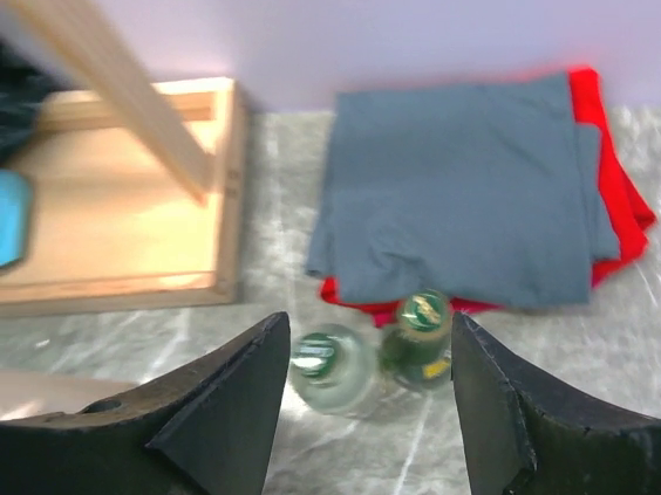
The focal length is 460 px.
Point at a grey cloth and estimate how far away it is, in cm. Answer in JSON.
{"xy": [460, 187], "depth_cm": 42.7}
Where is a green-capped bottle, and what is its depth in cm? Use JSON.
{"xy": [334, 375], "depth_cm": 28.6}
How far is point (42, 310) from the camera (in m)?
0.46
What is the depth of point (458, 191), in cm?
42.6
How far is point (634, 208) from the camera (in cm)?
45.1
